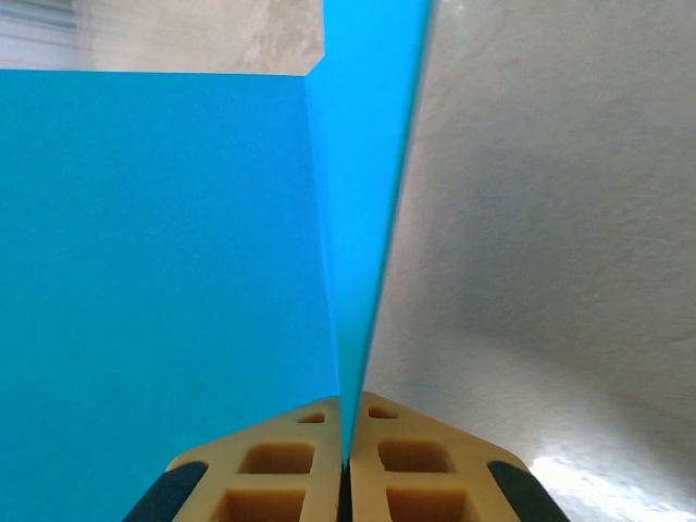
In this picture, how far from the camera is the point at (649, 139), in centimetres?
7.7 cm
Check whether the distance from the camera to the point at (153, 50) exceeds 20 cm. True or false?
true
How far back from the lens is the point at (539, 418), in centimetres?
10.0 cm
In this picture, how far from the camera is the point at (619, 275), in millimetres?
83 mm
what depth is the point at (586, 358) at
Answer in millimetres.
90 mm
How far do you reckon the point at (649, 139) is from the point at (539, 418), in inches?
2.5 in
